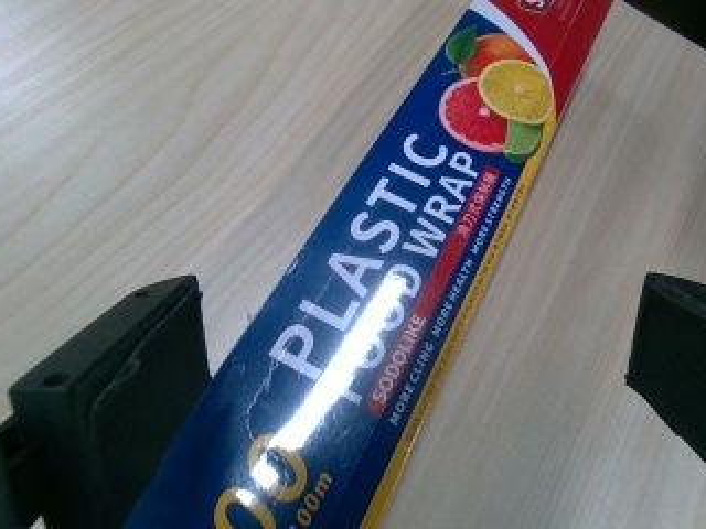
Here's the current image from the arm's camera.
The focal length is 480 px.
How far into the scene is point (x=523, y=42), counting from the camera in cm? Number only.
17.9

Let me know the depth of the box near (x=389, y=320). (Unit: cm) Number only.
12.2

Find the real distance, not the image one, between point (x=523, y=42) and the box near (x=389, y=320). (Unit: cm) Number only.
12.6

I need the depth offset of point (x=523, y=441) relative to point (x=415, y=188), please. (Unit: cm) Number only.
2.7

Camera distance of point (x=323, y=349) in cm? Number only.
11.7

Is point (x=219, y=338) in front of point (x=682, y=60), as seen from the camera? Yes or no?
yes

